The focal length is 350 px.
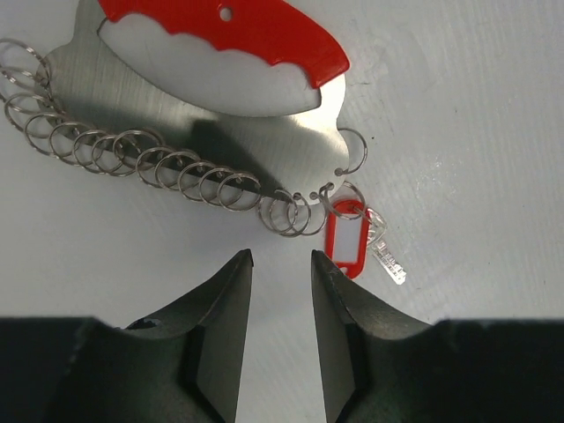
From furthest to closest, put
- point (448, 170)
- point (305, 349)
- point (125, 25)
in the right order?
point (305, 349) > point (448, 170) > point (125, 25)

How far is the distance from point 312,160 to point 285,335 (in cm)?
10.8

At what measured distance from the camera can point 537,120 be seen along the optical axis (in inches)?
6.99

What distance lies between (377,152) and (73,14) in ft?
0.503

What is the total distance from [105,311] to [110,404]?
183 mm

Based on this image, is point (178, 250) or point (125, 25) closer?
point (125, 25)

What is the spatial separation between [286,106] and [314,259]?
0.075 m

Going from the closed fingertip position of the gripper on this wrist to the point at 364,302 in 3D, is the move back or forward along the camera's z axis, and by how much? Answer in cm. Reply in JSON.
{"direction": "back", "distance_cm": 6.1}

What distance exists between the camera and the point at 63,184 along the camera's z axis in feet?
0.569

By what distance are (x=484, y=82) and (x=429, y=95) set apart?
1.10 inches

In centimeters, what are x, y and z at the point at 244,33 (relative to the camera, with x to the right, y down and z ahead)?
(-1.8, -8.3, 15.4)

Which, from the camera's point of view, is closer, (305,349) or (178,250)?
(178,250)

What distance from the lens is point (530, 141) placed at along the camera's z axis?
0.181 m

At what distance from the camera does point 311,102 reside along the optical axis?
0.551 feet

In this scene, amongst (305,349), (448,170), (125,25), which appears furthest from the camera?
(305,349)

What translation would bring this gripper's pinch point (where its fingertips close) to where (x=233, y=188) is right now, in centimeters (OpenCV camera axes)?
(-2.4, -3.2, 3.0)

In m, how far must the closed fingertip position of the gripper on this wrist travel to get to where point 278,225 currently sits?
0.040

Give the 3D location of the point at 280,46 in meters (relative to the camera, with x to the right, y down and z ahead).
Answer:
(-0.002, -0.078, 0.157)

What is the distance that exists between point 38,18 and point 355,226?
178 mm

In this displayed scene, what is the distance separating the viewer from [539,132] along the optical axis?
7.07 inches

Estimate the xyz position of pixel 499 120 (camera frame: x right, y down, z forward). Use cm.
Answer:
(11.1, -5.0, 17.6)

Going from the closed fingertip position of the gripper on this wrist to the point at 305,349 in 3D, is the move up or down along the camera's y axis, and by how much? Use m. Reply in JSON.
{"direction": "down", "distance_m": 0.066}

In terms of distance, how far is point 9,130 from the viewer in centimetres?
16.3

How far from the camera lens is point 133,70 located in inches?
6.24

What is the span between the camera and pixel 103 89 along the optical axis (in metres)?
0.160

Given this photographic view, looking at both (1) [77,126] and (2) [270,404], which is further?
(2) [270,404]

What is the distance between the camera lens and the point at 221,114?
0.167 m
